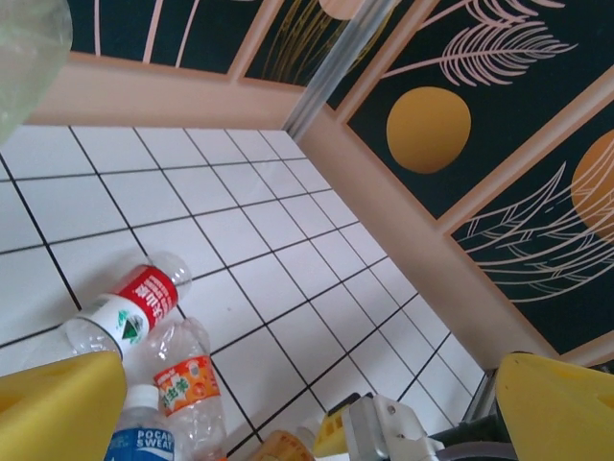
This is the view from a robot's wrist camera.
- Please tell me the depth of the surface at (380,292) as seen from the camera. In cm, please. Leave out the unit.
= 72.7
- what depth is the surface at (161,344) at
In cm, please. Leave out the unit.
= 39.8
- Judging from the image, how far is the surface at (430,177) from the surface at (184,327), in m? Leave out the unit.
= 0.610
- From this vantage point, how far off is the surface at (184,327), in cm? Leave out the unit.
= 40.1
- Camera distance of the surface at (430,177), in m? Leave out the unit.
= 0.811
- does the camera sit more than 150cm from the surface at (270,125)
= Nope.
